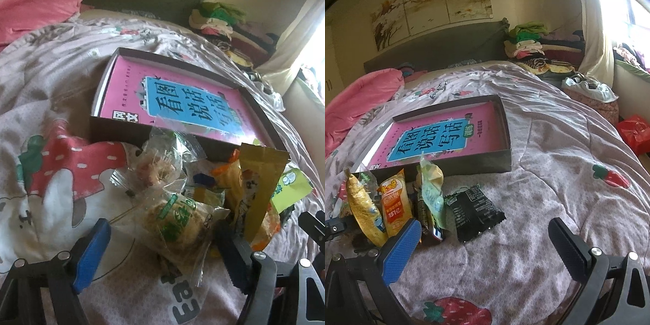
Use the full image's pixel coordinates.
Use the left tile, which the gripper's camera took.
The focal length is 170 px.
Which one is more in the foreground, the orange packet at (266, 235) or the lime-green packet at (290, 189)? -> orange packet
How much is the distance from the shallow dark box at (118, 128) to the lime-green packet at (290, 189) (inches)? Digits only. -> 7.7
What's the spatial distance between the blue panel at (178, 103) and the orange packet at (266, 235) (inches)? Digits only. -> 8.2
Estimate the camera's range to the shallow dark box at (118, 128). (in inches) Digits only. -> 5.7
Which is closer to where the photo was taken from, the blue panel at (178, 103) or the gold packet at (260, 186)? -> gold packet
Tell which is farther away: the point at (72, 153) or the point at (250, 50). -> point at (250, 50)
